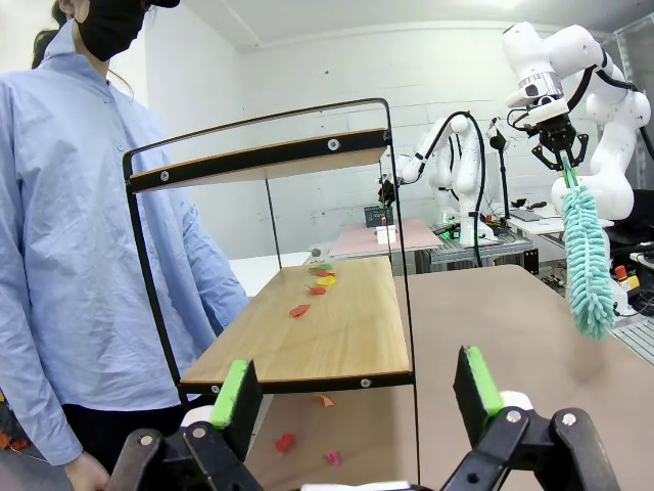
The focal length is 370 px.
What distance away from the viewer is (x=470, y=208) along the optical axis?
6.263 ft

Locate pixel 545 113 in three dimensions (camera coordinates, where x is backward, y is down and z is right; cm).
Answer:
(-54.8, -24.6, 38.9)

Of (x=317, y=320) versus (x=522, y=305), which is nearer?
(x=317, y=320)

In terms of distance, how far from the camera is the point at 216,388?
295mm

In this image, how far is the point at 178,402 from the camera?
49.3 cm

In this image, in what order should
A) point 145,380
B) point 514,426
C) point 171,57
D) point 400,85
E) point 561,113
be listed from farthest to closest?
1. point 400,85
2. point 171,57
3. point 561,113
4. point 145,380
5. point 514,426

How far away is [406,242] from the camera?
6.408 ft

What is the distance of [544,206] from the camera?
100.31 inches

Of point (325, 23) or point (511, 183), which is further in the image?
point (511, 183)

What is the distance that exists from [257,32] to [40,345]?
3.432 meters

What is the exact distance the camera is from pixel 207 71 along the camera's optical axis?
2615 millimetres

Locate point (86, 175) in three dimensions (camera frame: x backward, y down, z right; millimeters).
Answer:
(-401, -98, -311)

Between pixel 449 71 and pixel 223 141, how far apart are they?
2279 millimetres

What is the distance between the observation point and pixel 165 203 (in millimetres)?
550

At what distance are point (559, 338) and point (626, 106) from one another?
0.652 m

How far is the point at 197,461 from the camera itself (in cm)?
8.5

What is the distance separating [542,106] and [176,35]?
2.429 m

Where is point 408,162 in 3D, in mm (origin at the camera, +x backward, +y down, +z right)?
(-1990, -495, 452)

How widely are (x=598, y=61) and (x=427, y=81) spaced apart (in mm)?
3024

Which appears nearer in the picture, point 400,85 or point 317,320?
point 317,320

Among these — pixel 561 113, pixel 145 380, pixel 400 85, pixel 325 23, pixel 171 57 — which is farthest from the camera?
pixel 400 85

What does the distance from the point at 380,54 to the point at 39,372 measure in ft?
12.164

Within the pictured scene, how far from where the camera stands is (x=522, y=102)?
597 mm
